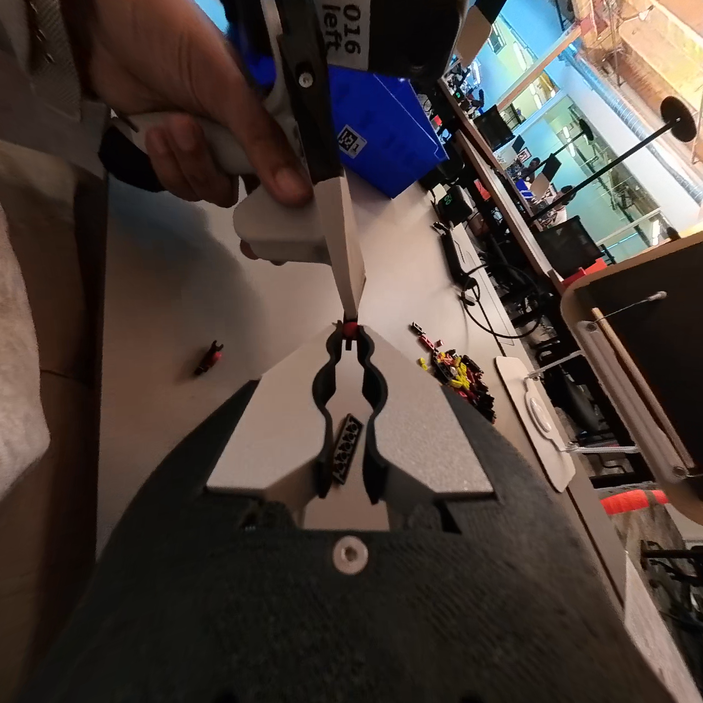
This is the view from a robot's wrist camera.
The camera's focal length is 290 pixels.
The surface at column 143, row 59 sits 129 millimeters from the camera.
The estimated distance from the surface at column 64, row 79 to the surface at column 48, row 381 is 141 millimeters.
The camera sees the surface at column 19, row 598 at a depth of 96 millimeters.
